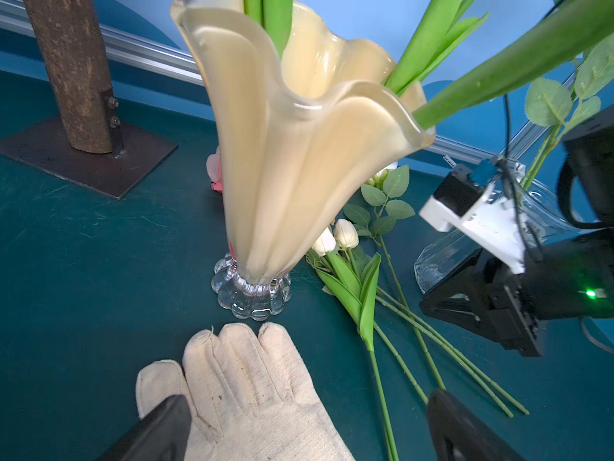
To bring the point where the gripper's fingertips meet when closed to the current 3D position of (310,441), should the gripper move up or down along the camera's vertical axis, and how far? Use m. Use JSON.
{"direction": "down", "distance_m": 0.110}

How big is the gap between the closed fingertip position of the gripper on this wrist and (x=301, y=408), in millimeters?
156

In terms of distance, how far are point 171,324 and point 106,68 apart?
0.856 ft

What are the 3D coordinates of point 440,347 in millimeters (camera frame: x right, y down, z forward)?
(173, 142, 325)

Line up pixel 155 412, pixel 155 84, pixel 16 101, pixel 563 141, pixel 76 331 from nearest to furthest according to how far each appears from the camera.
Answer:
pixel 155 412
pixel 563 141
pixel 76 331
pixel 16 101
pixel 155 84

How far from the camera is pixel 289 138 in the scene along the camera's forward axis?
0.402 feet

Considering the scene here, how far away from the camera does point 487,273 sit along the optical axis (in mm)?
215

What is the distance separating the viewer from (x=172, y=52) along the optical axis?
39.8 cm

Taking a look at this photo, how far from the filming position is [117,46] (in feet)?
1.23

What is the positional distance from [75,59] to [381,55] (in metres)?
0.29

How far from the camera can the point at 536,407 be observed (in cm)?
31.6

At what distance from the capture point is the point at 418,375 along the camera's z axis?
28.8 centimetres

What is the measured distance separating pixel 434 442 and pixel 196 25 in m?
0.18

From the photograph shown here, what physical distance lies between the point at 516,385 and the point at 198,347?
1.314ft

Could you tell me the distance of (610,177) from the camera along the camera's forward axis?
14.9 centimetres

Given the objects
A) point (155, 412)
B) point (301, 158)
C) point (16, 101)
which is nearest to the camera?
point (155, 412)

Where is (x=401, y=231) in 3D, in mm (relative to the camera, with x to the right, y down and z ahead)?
(169, 3, 456)

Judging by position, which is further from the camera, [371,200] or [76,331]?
[371,200]

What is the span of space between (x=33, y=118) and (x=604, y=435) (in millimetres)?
841

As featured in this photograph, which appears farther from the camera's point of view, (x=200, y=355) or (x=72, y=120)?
(x=72, y=120)

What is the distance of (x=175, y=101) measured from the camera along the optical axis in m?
0.44

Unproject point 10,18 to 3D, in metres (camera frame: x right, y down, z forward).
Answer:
(-0.366, -0.245, 0.340)

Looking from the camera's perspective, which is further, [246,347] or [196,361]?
[246,347]

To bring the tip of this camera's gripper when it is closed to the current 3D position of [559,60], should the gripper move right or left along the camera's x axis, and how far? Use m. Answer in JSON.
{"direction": "right", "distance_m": 0.084}

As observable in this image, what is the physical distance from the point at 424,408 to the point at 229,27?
1.114ft

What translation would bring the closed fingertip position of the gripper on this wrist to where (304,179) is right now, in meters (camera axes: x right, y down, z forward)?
(-0.003, -0.082, 0.057)

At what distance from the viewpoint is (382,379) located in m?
0.27
